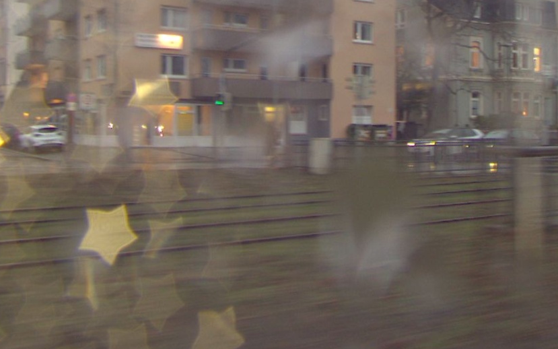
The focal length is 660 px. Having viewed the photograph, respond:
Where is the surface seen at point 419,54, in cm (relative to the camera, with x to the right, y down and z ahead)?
(1161, -957, 5437)

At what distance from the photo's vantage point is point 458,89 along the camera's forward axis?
5231cm

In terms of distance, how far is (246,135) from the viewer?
42441 mm

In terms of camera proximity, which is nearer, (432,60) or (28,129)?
(28,129)

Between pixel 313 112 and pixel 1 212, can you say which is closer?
pixel 1 212

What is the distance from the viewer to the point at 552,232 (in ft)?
29.2

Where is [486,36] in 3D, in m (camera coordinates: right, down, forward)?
(16.94, -10.80, 53.79)

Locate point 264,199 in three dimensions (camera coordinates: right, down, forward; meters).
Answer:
(-0.27, 0.46, 12.80)

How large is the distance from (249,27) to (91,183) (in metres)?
28.3

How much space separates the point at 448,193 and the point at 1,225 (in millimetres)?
8669

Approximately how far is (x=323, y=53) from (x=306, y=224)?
1378 inches

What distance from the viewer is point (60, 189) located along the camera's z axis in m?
14.0

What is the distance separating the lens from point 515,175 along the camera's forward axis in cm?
561

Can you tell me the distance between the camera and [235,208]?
11.7 metres

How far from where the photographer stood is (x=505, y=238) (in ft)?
27.9

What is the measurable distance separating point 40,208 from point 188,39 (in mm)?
29126

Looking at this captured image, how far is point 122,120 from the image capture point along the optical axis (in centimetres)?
3804

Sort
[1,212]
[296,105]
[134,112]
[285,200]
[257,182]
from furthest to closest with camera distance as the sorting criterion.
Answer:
[296,105] > [134,112] > [257,182] > [285,200] > [1,212]

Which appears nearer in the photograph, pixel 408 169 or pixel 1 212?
pixel 1 212

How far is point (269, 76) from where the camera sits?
4098 cm

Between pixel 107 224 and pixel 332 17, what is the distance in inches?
1407

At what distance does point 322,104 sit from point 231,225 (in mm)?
35489

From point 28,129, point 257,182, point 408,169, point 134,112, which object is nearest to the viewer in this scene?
point 257,182
